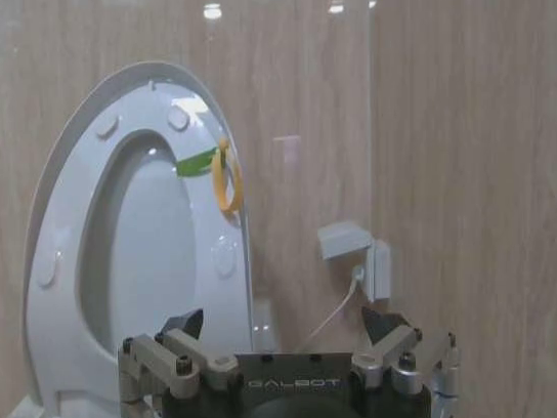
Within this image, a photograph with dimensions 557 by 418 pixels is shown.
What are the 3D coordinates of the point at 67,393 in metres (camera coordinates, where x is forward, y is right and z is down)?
(0.519, -0.343, 0.226)

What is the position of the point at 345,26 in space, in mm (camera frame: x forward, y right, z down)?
(858, 175, -354)

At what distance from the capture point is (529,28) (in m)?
0.348

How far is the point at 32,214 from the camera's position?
575 millimetres

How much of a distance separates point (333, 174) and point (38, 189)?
0.644 metres

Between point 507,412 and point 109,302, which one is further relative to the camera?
point 109,302

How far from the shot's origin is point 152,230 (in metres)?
0.607

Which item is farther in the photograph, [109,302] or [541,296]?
[109,302]

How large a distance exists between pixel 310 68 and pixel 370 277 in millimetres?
425

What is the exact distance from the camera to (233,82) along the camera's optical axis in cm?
86.5

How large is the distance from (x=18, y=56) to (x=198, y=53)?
47.4 cm

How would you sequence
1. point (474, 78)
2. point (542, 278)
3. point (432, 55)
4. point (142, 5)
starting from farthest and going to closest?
1. point (142, 5)
2. point (432, 55)
3. point (474, 78)
4. point (542, 278)

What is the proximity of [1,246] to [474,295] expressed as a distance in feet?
3.538

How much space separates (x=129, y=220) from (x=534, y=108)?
0.613 meters

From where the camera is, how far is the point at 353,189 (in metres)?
0.860

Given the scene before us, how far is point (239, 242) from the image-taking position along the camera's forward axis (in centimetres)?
51.2

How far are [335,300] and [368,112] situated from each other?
37.7 centimetres

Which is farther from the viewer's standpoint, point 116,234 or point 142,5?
point 142,5

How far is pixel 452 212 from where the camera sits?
49.8cm

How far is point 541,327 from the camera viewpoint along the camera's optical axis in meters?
0.330

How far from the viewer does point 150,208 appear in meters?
0.611

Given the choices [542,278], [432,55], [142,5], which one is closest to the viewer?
[542,278]

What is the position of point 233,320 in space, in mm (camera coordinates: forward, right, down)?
(489, -65, 125)
